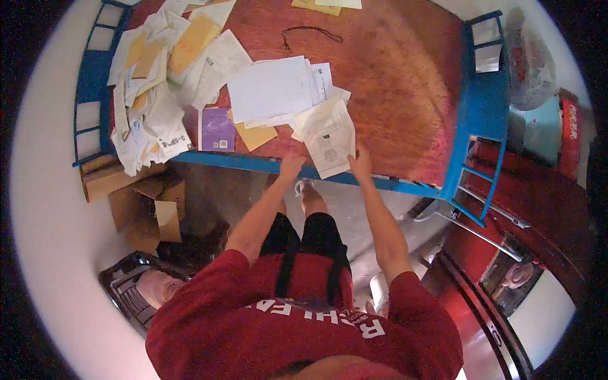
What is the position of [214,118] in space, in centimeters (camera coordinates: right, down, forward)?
(-34.1, -25.5, 64.3)

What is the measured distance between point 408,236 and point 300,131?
1196 mm

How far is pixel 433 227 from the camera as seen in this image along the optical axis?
1.129 metres

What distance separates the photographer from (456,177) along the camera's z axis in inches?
26.35

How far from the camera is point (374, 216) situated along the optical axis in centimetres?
45.8

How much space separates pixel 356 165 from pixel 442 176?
45.7 centimetres

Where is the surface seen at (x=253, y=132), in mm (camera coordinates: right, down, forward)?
(-186, -197, 671)

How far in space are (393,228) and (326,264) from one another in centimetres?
22.2

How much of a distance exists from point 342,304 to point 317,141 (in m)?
0.535

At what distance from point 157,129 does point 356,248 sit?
1.264 meters

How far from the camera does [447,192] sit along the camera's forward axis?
2.352 ft

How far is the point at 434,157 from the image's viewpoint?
0.664 meters

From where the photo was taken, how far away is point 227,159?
719 mm

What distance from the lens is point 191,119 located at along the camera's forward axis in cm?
63.3

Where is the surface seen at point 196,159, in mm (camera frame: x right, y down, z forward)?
(-447, -112, 706)

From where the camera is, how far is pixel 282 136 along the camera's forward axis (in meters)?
0.682

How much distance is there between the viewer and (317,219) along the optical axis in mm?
669

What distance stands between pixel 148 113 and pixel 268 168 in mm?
571
